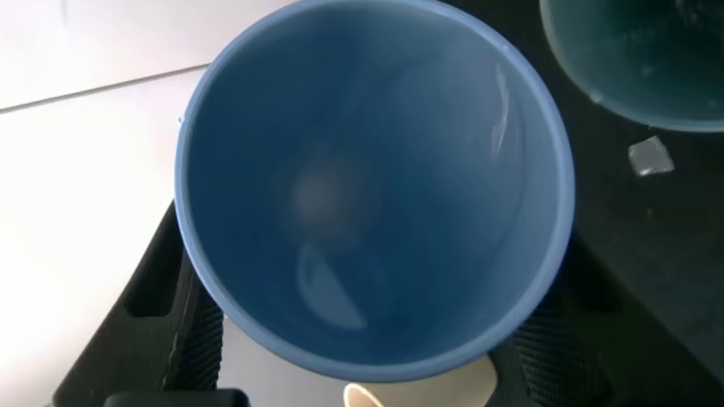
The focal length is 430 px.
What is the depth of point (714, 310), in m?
0.192
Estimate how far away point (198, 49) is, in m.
0.393
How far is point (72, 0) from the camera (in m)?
0.329
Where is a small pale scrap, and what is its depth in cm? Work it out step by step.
Pixel: (648, 154)
Edges: (643, 141), (656, 173)
Apparent span = sqrt((656 - 643)^2 + (173 - 141)^2) = 35 px
True span: about 1.5 cm
Depth = focal length * true span / apparent span = 430 * 1.5 / 35 = 18.4 cm
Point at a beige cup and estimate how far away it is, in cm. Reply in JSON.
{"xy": [423, 402], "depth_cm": 30.4}
